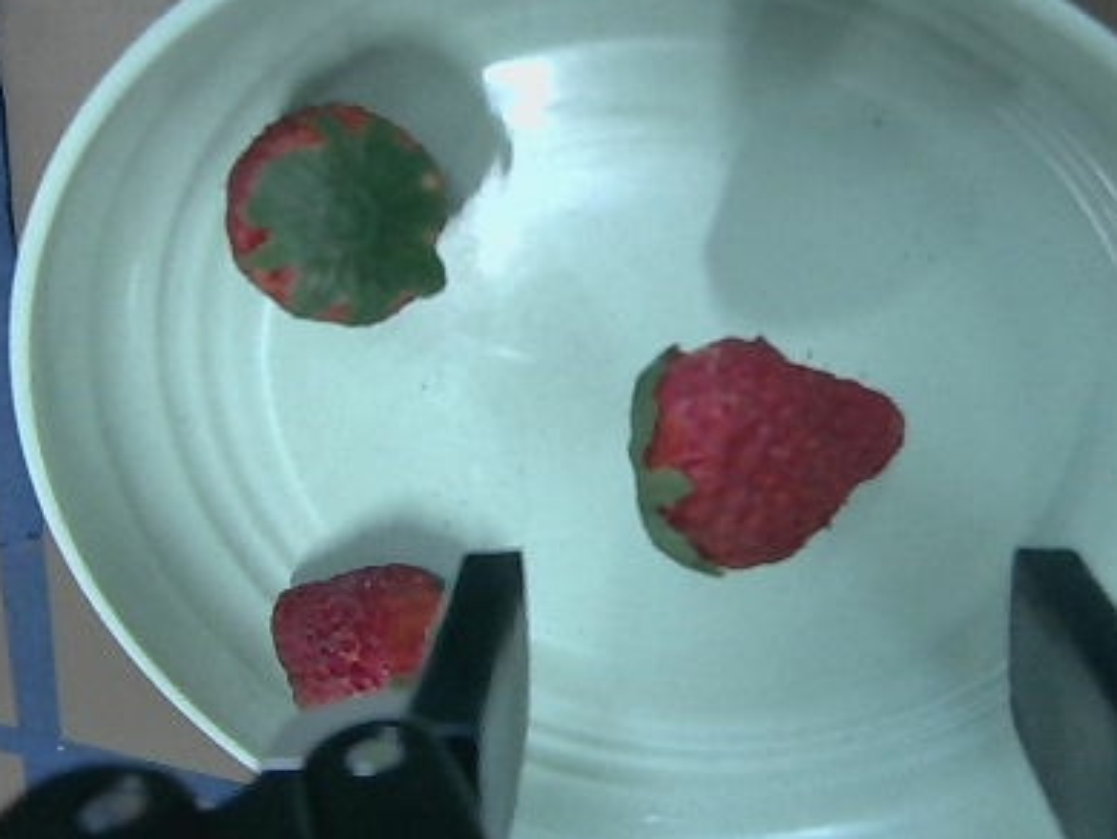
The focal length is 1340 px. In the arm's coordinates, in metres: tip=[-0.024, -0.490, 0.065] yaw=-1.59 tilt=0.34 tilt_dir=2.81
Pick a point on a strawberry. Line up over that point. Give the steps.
Strawberry: pixel (756, 446)
Spot straight below the gripper: (791, 388)
Offset right in the image ~ -0.005 m
Offset up in the image ~ -0.006 m
Image right, in the arm's axes = (cos(yaw), sin(yaw)) = (cos(-1.59), sin(-1.59)) = (-0.019, -1.000)
Image up, in the arm's axes = (-sin(yaw), cos(yaw)) = (1.000, -0.019)
Move = offset right * image right + offset up * image up = -0.005 * (-0.019, -1.000) + (-0.006) * (1.000, -0.019) = (-0.006, 0.005) m
Goal = tip + move = (-0.024, -0.490) + (-0.006, 0.005) = (-0.030, -0.485) m
Length of the move = sqrt((-0.006)**2 + 0.005**2) = 0.008 m
Lined up before the move (within 0.02 m)? 0.008 < 0.02, so yes
